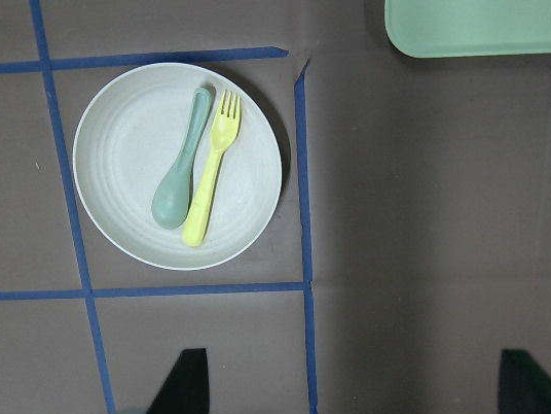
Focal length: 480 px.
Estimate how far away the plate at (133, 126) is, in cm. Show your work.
Physical size ~ 20.5 cm
Opposite edges: (73, 166), (281, 166)
Size in pixels = 281 - 73 = 208 px
Distance = focal length * physical size / size in pixels = 480 * 20.5 / 208 = 47.3 cm
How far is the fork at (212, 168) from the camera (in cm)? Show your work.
Physical size ~ 16.1 cm
Opposite edges: (191, 245), (234, 94)
Size in pixels = sqrt((234 - 191)**2 + (245 - 94)**2) = 157 px
Distance = focal length * physical size / size in pixels = 480 * 16.1 / 157 = 49.2 cm
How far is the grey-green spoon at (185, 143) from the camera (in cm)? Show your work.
Physical size ~ 14.7 cm
Opposite edges: (164, 228), (199, 88)
Size in pixels = sqrt((199 - 164)**2 + (228 - 88)**2) = 144 px
Distance = focal length * physical size / size in pixels = 480 * 14.7 / 144 = 49.0 cm
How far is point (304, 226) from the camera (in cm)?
49.7
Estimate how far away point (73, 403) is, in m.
0.56
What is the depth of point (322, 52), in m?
0.45
